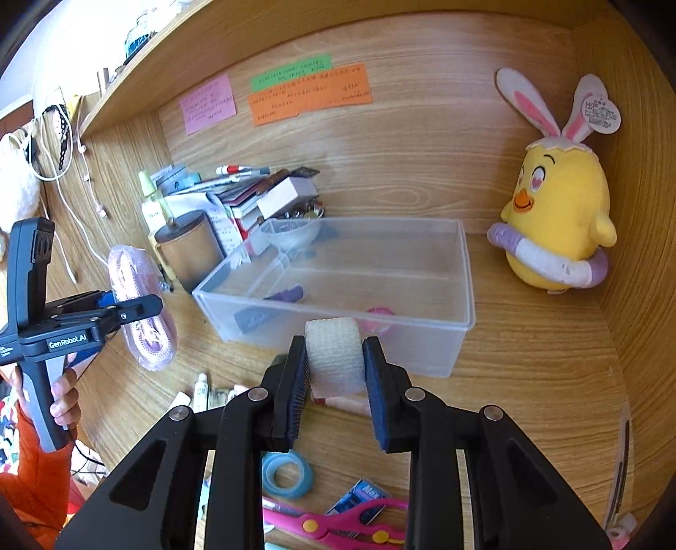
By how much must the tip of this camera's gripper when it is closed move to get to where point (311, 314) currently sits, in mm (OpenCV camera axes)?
(-18, -12, 66)

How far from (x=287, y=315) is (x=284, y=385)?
5.22 inches

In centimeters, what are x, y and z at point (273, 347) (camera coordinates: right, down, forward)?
(-6.3, 7.0, 26.6)

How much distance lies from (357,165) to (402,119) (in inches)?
3.99

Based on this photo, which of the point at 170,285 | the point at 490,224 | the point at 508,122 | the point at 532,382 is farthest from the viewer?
the point at 170,285

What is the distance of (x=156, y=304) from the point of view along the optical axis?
0.182m

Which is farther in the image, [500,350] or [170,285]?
[170,285]

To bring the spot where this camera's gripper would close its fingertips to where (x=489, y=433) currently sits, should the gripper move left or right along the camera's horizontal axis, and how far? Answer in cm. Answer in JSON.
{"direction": "right", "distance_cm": 4.1}

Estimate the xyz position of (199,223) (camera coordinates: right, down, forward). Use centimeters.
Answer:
(-19.4, -8.3, 33.7)

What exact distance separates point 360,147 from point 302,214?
0.449 feet

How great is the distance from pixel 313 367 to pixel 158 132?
618 mm

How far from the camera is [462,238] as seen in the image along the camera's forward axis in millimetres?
233

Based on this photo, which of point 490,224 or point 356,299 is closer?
point 356,299

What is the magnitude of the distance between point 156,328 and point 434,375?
0.814 feet

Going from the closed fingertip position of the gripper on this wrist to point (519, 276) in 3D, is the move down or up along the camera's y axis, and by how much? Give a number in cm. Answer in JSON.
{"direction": "up", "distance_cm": 4.2}

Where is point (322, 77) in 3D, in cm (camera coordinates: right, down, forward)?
(-1.6, -29.5, 29.7)

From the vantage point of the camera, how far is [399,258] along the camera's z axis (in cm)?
31.9

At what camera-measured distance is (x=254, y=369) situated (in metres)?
0.249

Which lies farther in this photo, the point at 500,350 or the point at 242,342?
the point at 242,342

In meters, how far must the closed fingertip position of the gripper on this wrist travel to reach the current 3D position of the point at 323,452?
0.104

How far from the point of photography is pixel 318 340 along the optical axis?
11.3cm

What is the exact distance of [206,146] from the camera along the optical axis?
435mm

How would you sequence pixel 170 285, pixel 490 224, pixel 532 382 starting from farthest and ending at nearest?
pixel 170 285 → pixel 490 224 → pixel 532 382

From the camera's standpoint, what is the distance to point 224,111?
1.225 ft

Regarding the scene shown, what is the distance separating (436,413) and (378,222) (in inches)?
10.18

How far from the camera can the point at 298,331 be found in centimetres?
22.3

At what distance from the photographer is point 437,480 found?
4.1 cm
